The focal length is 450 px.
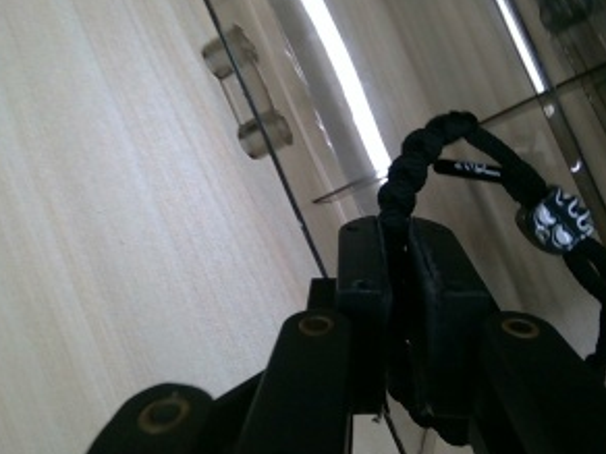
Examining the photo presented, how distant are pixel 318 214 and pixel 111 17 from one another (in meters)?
0.103

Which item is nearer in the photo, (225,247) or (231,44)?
(231,44)

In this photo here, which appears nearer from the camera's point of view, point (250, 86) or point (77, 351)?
point (250, 86)

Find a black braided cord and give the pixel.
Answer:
(488, 166)

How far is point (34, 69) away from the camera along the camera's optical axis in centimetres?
17.2

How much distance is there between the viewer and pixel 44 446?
0.571ft

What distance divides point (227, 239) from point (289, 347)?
3.92 inches

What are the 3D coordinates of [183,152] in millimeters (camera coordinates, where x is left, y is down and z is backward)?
(41, -26, -163)

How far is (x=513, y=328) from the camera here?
6.7cm

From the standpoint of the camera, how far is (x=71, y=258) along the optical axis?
0.561ft

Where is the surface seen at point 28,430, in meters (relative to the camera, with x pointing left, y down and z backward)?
(0.099, 0.074, -0.175)

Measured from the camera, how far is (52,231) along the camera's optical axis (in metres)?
0.172

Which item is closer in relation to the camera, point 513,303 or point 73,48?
point 513,303

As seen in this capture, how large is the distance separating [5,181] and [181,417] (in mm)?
157

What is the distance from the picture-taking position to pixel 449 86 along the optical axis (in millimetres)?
146

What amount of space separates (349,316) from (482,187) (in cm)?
9.2

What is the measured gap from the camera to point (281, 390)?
0.057 m

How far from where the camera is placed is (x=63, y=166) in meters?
0.171
